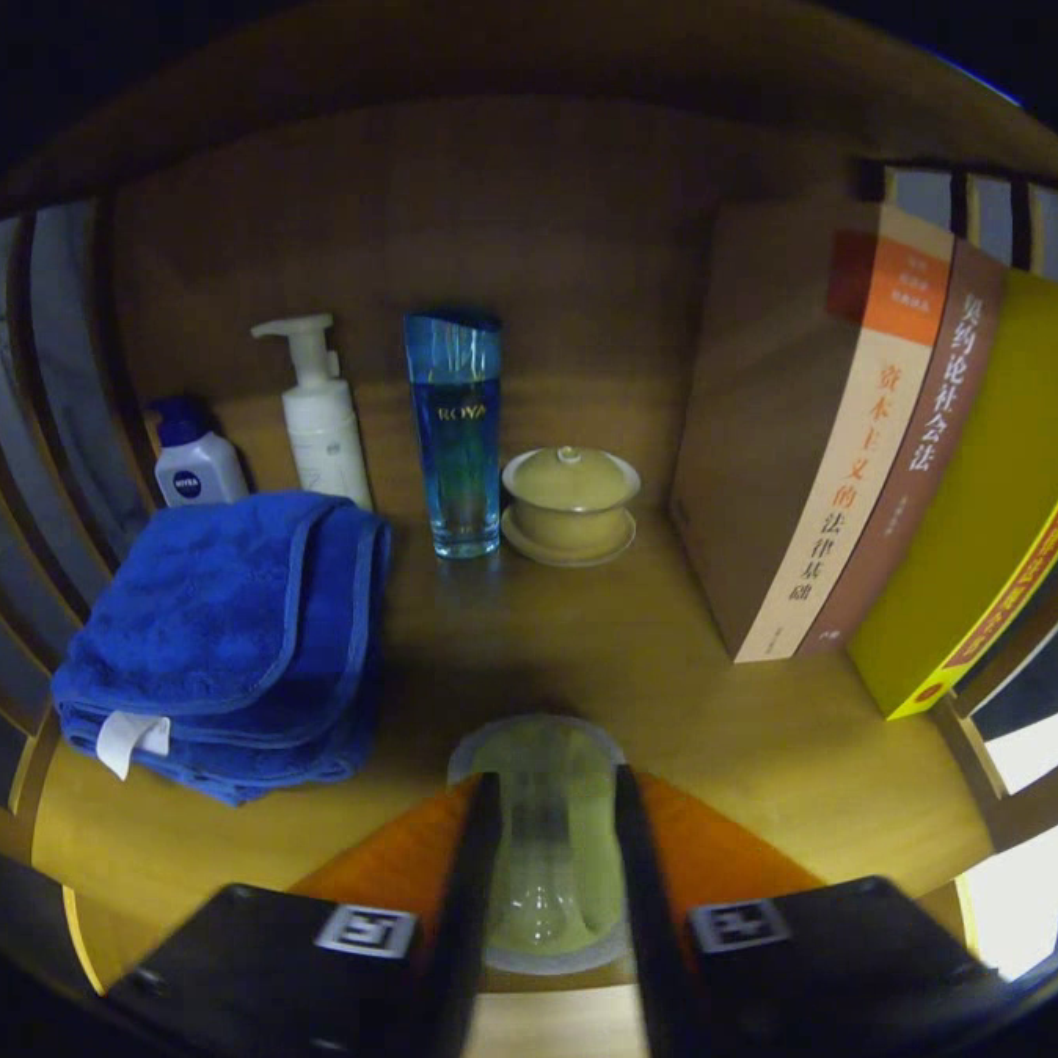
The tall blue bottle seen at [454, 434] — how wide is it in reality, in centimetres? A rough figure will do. 5 cm
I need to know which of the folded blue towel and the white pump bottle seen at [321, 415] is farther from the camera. The white pump bottle
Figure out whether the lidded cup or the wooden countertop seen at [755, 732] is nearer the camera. The wooden countertop
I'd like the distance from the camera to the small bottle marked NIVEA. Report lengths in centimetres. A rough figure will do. 28 cm
